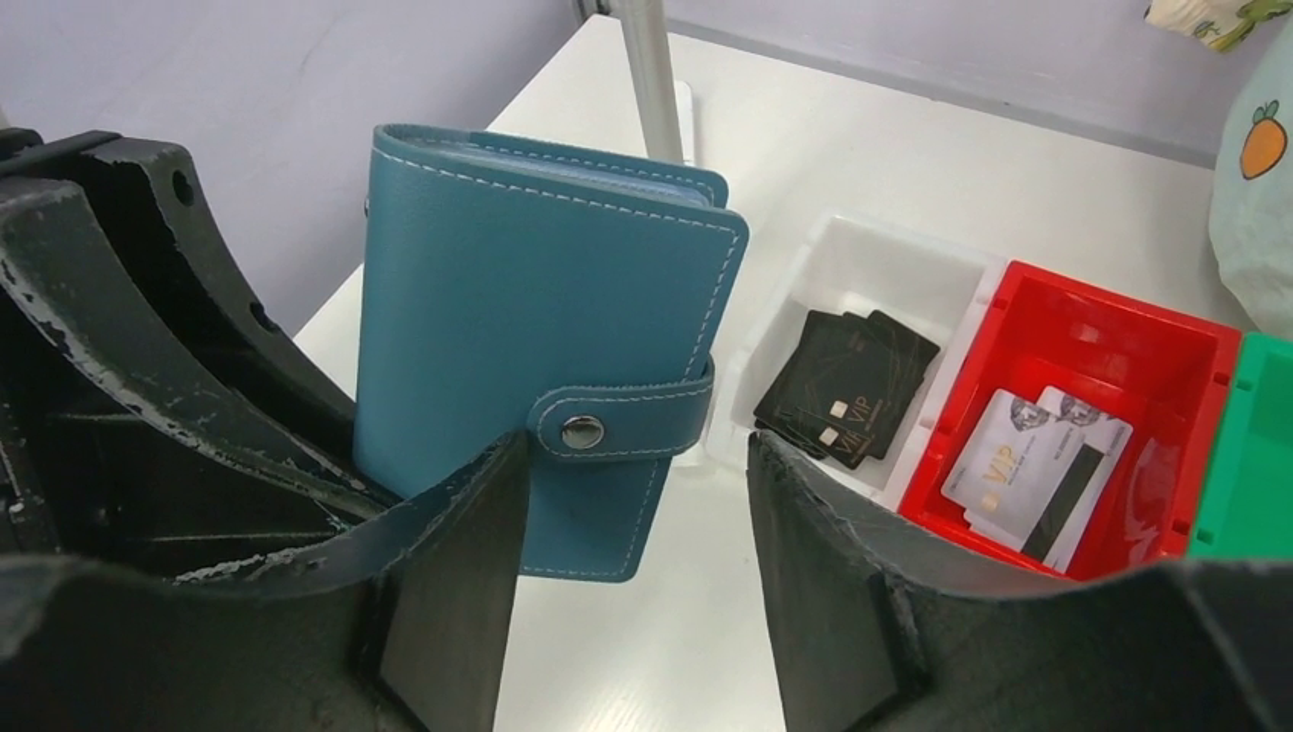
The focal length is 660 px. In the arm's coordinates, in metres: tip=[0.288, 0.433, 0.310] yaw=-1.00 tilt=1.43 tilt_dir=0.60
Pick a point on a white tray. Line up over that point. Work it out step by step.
White tray: at (868, 266)
Going straight down, the gripper lands at: (636, 442)
Error right in the picture ≈ 0.112 m
Error up in the picture ≈ 0.234 m
Picture right, in the arm's axes = (cos(yaw), sin(yaw)) = (cos(-1.00), sin(-1.00)) = (0.540, -0.841)
Picture up, in the arm's axes = (-sin(yaw), cos(yaw)) = (0.841, 0.540)
Move = error right · picture right + error up · picture up = 0.112 · (0.540, -0.841) + 0.234 · (0.841, 0.540) = (0.257, 0.032) m
New position = tip + move = (0.288, 0.433) + (0.257, 0.032) = (0.545, 0.465) m
Length of the move = √(0.257² + 0.032²) = 0.259 m
Lined up before moving (within 0.02 m)? 0.259 ≥ 0.02, so no
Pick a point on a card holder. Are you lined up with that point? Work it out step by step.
Card holder: at (554, 258)
Going straight down, the gripper lands at: (636, 442)
Error right in the picture ≈ -0.008 m
Error up in the picture ≈ 0.021 m
Picture right, in the arm's axes = (cos(yaw), sin(yaw)) = (cos(-1.00), sin(-1.00)) = (0.540, -0.841)
Picture up, in the arm's axes = (-sin(yaw), cos(yaw)) = (0.841, 0.540)
Move = error right · picture right + error up · picture up = -0.008 · (0.540, -0.841) + 0.021 · (0.841, 0.540) = (0.013, 0.018) m
New position = tip + move = (0.288, 0.433) + (0.013, 0.018) = (0.301, 0.451) m
Length of the move = √(0.013² + 0.018²) = 0.022 m
Lined up (within 0.02 m)? 0.022 ≥ 0.02, so no
